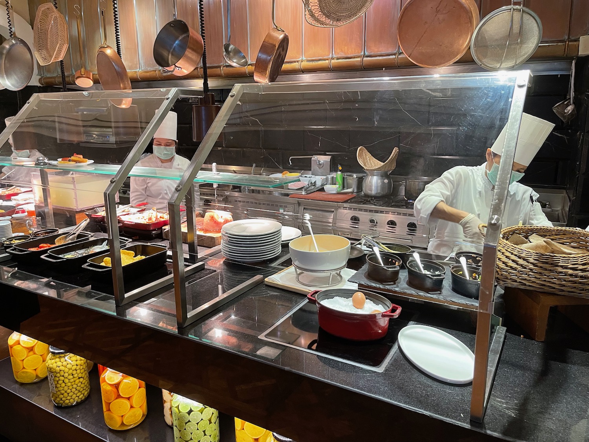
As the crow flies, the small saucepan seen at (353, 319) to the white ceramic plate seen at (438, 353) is 28 cm.
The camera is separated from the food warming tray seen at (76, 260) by 225 cm.
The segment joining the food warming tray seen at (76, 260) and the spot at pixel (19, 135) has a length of 86 cm.
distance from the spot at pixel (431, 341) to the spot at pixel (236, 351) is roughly 63 cm
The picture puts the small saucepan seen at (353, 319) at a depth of 167 cm.
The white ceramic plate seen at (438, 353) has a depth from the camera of 164 cm.
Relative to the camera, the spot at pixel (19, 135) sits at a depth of 265 cm.
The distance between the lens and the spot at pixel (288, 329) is 178 cm.
